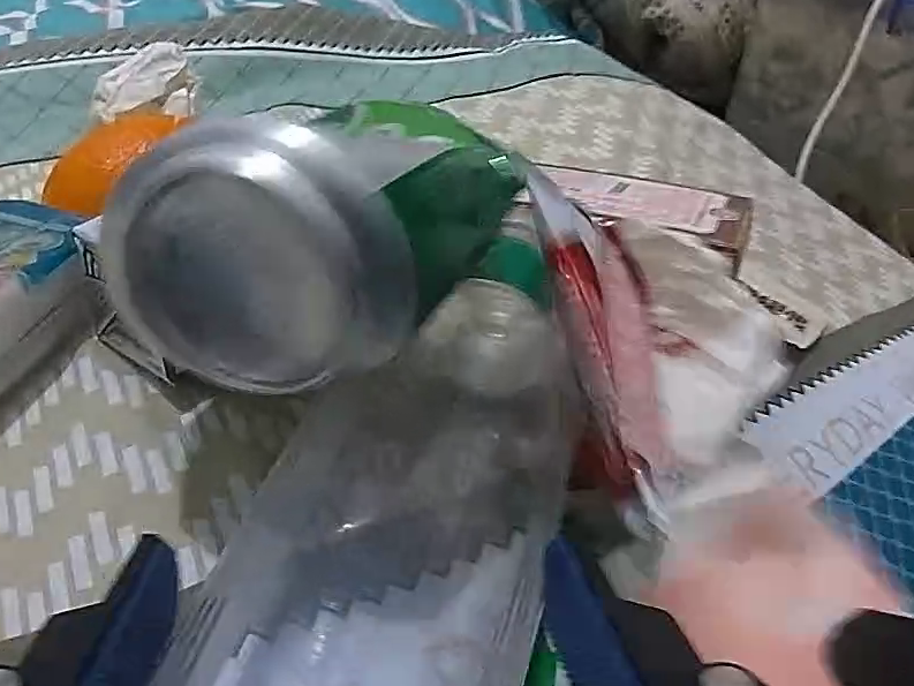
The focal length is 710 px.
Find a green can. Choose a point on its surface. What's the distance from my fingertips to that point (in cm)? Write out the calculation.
Where the fingertips would meet: at (361, 561), depth ≈ 13.1 cm
Green can: at (291, 259), depth ≈ 12.6 cm
Ahead = object depth - fingertip depth = 12.6 - 13.1 = -0.5 cm
Right of the fingertips ≈ -1.3 cm
Down from the fingertips ≈ -5.6 cm
Distance = √(ahead² + right² + down²) = √((-0.5)² + (-1.3)² + (-5.6)²) = 5.8 cm
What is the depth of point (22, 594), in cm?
16.2
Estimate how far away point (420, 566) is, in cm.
12.2
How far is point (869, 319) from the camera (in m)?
0.312
